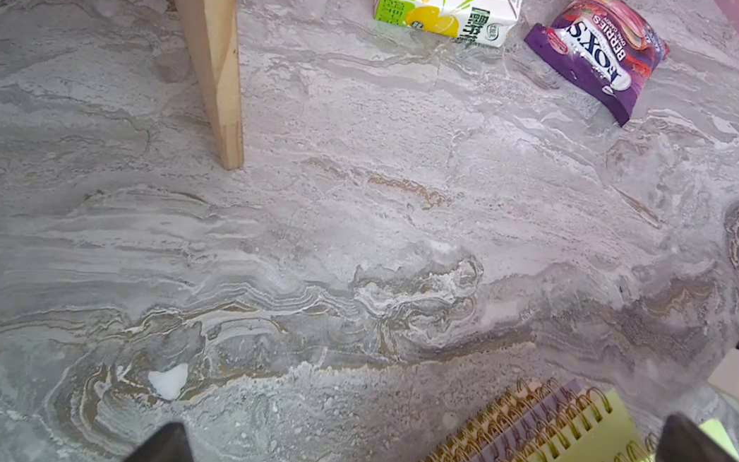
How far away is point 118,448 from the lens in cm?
29.7

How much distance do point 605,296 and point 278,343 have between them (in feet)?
0.862

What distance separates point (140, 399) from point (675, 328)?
1.316ft

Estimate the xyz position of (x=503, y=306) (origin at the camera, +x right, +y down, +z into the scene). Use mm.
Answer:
(106, 54, 367)

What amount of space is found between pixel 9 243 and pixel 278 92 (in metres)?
0.197

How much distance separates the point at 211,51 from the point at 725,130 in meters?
0.548

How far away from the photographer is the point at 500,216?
395 millimetres

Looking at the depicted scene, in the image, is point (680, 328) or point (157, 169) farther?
point (680, 328)

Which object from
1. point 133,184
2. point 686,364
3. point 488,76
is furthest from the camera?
point 488,76

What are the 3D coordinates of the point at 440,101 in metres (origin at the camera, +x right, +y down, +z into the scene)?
(0.067, -0.114, 0.426)

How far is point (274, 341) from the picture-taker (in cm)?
33.0

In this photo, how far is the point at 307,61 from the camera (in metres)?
0.413

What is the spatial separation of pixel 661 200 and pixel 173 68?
1.485 feet

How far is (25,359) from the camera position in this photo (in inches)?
11.97

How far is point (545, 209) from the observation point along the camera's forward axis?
0.406 meters

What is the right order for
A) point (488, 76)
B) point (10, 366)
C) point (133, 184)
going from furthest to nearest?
point (488, 76) → point (133, 184) → point (10, 366)

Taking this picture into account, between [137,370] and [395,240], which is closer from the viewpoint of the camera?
[137,370]

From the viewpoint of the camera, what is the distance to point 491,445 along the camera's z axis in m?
0.278

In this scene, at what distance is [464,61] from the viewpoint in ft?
1.475

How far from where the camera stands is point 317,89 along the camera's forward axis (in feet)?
1.326

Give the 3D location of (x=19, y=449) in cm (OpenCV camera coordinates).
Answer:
(-18.1, 10.5, 29.0)

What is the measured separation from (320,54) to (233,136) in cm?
13.4

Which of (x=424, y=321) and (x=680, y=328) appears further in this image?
(x=680, y=328)
